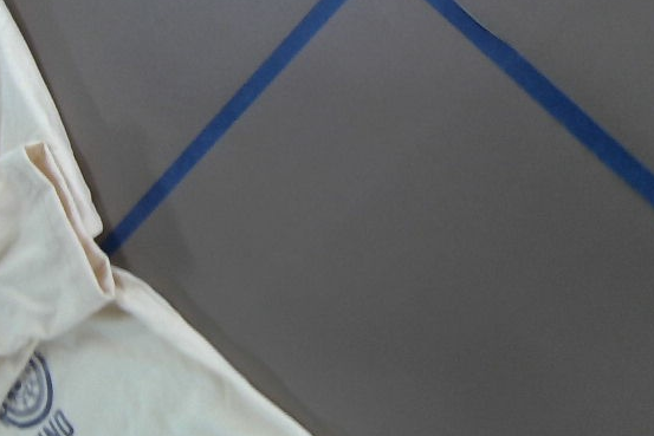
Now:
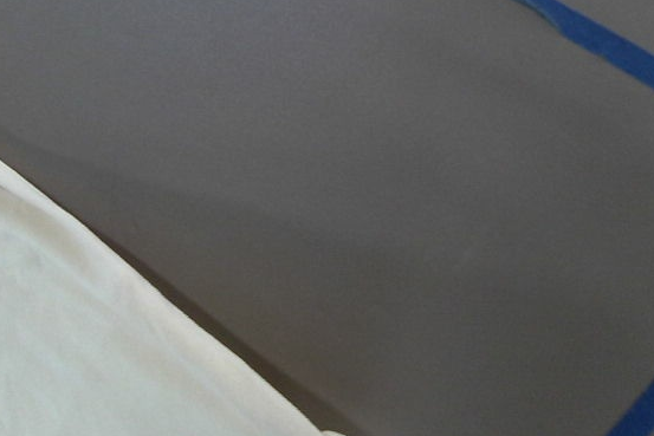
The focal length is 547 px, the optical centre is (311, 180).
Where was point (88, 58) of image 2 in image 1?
[366, 316]
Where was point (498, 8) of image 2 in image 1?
out of view
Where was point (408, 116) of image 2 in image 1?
out of view
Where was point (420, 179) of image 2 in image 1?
out of view
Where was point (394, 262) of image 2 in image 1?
out of view
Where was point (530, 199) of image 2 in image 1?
out of view
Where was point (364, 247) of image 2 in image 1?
out of view
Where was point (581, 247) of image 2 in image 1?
out of view
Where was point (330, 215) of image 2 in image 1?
out of view
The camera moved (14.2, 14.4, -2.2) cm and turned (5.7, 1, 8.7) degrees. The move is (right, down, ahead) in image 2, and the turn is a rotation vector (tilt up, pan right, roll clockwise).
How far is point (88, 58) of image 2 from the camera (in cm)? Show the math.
Same point in image 1: (366, 316)
Lens distortion: small
Without the rotation = (366, 316) rotated by (-5.7, -1, -8.7) degrees = (383, 365)
Disparity in y = 365 − 58 = 307 px
Pixels from centre = 365 − 180 = 185 px
Depth = (focal length × move down − pixels from centre × move ahead) ÷ disparity = (547 × 14.4 − 185 × (-2.2)) ÷ 307 = (7876.8 − (-407)) ÷ 307 = 8283.8 ÷ 307 = 27.0 cm
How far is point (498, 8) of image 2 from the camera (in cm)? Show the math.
Same point in image 1: out of view, so can't triangulate
Estimated depth ≈ 21.2 cm
